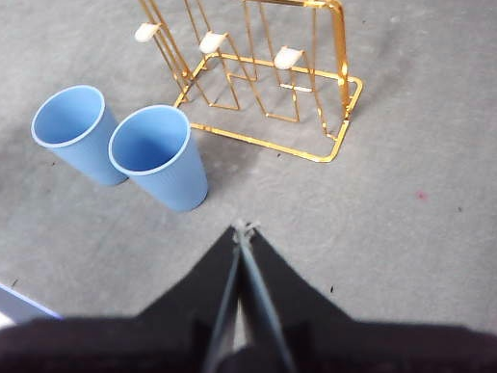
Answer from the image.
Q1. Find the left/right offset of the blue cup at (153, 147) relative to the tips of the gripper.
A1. 100 mm left

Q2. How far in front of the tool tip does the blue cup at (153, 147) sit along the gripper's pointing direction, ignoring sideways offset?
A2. 328 mm

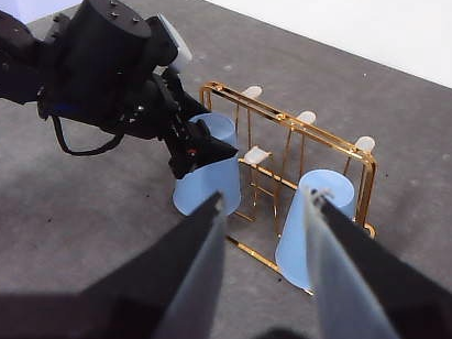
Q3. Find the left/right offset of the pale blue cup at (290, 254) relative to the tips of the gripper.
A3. 18 mm right

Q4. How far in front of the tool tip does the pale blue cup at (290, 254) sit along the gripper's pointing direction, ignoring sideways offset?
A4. 303 mm

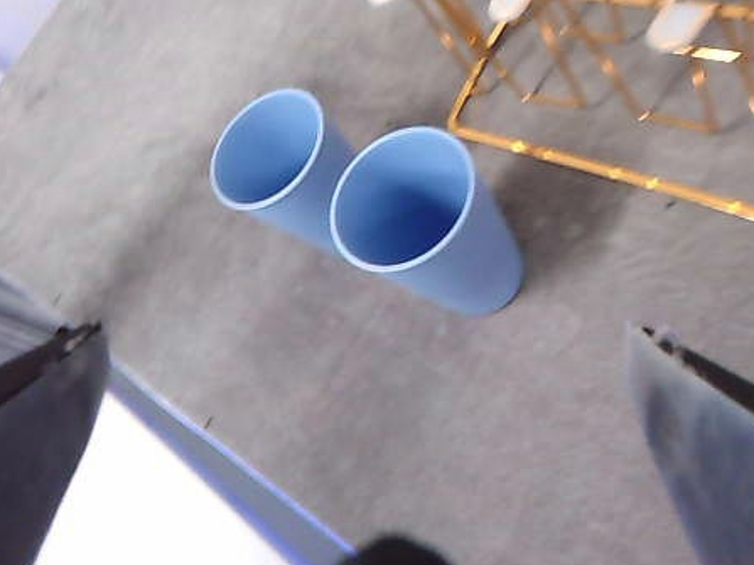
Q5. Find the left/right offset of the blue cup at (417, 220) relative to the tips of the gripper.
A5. 20 mm right

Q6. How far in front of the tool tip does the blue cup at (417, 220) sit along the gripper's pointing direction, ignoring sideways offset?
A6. 300 mm

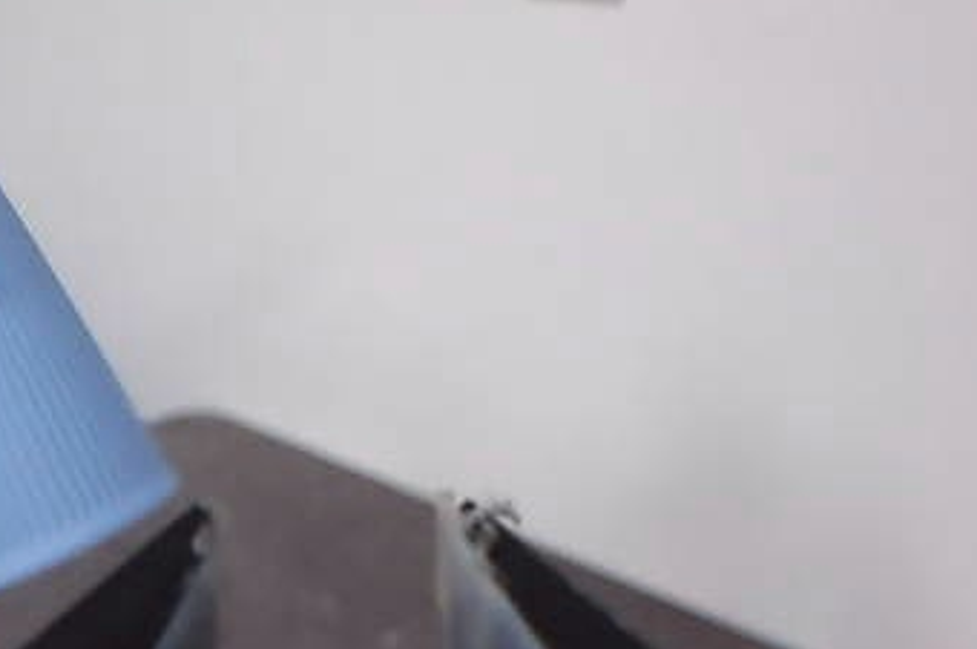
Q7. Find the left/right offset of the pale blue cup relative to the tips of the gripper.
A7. 81 mm left

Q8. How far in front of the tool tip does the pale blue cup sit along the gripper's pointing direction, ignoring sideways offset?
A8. 162 mm

